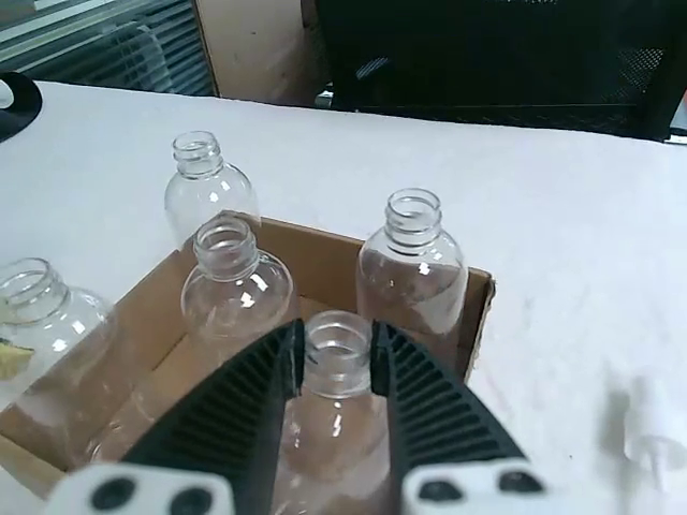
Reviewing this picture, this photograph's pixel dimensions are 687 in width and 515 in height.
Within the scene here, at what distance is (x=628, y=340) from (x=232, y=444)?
0.866ft

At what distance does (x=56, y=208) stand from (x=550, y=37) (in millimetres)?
577

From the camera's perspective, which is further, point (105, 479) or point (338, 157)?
point (338, 157)

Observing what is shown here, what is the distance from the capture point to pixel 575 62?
2.027 feet

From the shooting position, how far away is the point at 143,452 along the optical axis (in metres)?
0.083

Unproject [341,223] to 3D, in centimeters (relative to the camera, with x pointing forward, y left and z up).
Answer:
(36.9, 0.9, 2.6)

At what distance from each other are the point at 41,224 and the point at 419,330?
0.325m

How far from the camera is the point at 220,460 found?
0.274ft

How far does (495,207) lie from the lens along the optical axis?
0.382 m

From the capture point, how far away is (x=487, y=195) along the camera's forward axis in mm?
396

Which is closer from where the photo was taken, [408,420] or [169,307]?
[408,420]

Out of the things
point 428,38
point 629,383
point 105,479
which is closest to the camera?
point 105,479

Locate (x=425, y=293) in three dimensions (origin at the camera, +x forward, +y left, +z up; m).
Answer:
(0.192, -0.029, -0.014)

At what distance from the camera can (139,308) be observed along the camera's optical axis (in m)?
0.244

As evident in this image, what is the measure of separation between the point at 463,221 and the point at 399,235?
7.86 inches

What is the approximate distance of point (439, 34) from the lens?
25.04 inches

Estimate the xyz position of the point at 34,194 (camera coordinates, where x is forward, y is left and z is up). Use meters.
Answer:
(0.407, 0.267, 0.053)

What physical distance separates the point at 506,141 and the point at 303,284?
274 mm

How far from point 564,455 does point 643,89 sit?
57.8 cm

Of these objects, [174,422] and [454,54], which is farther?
[454,54]

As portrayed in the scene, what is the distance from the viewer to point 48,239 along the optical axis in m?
0.362

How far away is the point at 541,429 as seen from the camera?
0.239 m

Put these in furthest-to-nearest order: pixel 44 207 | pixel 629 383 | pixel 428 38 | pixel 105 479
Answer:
pixel 428 38, pixel 44 207, pixel 629 383, pixel 105 479
